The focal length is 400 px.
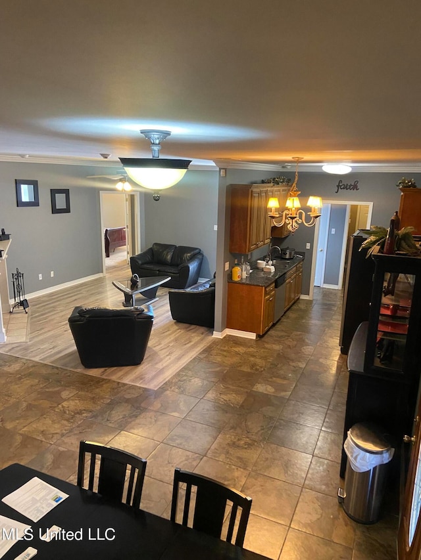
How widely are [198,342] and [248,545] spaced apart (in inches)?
144

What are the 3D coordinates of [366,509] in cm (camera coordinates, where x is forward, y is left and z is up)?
(302, -119, -175)

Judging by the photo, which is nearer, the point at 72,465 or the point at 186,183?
the point at 72,465

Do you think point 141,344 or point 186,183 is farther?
point 186,183

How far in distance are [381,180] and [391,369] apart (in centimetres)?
524

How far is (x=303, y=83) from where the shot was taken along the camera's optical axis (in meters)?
1.19

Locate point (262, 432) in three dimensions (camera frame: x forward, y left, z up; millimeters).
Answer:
(4094, -532, -1573)

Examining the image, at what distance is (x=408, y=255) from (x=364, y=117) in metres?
1.56

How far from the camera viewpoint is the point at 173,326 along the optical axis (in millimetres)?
7004

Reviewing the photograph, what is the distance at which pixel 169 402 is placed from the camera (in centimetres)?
459

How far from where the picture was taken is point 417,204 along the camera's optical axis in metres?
3.99

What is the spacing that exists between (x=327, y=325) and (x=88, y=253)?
5910 millimetres

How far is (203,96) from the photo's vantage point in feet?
4.65

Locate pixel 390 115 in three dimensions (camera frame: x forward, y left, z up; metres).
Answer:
(1.70, -0.77, 0.70)

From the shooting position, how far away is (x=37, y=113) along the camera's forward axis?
1.95m

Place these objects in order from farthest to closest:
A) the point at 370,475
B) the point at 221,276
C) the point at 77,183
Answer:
the point at 77,183, the point at 221,276, the point at 370,475

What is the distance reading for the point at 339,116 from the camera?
5.64 feet

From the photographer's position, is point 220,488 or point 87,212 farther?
point 87,212

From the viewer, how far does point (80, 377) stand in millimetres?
5102

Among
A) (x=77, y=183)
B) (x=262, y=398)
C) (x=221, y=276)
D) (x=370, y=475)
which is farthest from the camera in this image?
(x=77, y=183)

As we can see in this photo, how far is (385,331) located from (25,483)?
108 inches

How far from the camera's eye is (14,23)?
0.79 meters

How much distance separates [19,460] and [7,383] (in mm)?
1554
